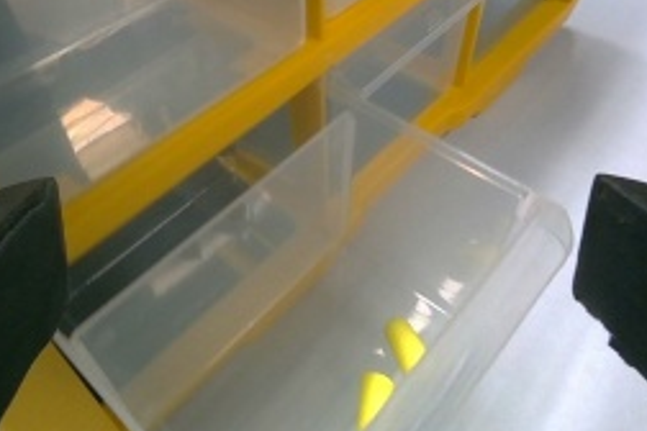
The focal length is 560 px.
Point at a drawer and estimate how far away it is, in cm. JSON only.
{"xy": [314, 327], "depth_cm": 24.1}
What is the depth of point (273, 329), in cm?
24.1
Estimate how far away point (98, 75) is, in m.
0.134
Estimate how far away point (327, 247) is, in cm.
23.4
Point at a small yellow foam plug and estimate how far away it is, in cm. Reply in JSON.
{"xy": [401, 337], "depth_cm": 20.0}
